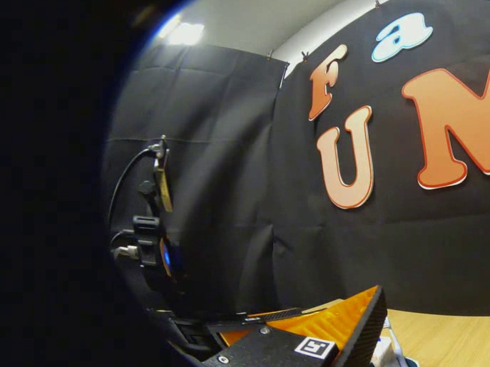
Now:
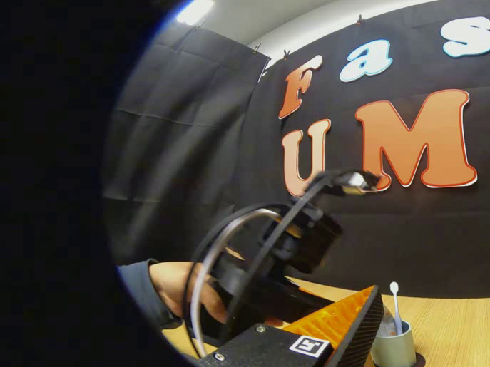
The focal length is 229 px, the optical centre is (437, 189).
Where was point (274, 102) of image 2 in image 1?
[301, 105]
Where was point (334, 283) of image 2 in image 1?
[402, 307]
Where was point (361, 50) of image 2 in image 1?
[391, 27]
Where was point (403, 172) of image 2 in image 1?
[483, 155]
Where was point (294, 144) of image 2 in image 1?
[331, 144]
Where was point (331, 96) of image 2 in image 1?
[366, 81]
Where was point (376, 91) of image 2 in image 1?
[422, 63]
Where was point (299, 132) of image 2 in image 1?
[335, 130]
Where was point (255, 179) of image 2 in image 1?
[293, 193]
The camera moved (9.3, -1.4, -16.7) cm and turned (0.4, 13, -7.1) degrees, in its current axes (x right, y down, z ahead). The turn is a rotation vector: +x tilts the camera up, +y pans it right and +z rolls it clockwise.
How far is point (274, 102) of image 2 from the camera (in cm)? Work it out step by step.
Same point in image 1: (301, 105)
Lens distortion: too large to triangulate
Depth ≈ 82.2 cm
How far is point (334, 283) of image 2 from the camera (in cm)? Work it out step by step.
Same point in image 1: (402, 307)
Lens distortion: too large to triangulate
Depth ≈ 68.3 cm
